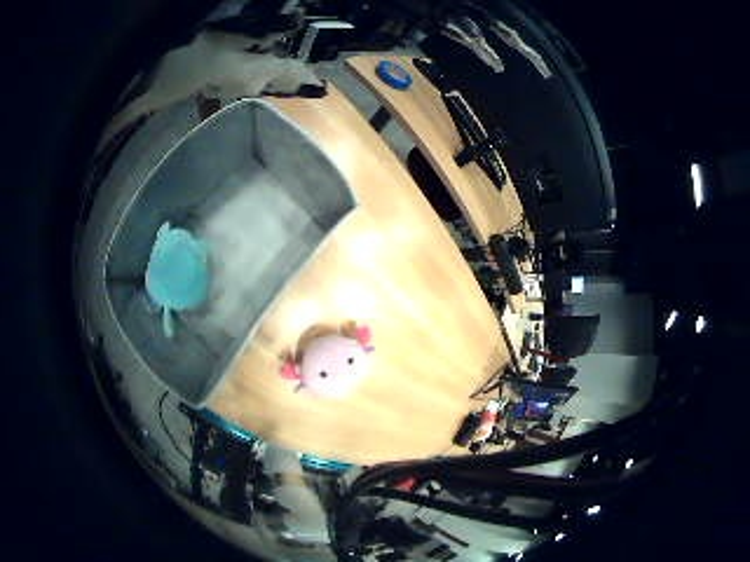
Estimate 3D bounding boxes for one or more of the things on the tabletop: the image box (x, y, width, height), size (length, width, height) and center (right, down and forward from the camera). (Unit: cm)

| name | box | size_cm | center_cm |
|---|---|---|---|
| pink axolotl plush toy | [281, 325, 92, 73] | [16.9, 10.1, 9.3] | [-8.5, 14.0, 31.5] |

